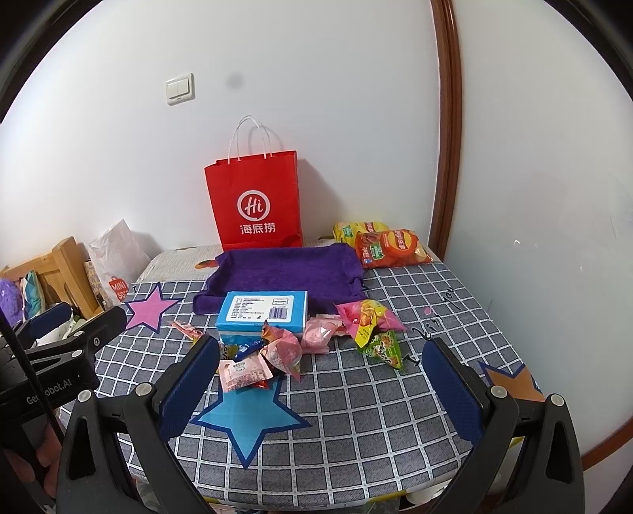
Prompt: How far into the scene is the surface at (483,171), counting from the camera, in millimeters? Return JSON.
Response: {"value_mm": 529}

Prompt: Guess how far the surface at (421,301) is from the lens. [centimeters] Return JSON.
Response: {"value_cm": 48.8}

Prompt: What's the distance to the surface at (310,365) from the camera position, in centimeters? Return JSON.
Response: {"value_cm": 37.6}

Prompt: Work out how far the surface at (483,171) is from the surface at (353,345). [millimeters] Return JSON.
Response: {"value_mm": 580}

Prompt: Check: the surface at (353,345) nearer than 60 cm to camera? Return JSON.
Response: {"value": true}

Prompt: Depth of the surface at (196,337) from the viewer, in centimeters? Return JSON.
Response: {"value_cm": 39.1}

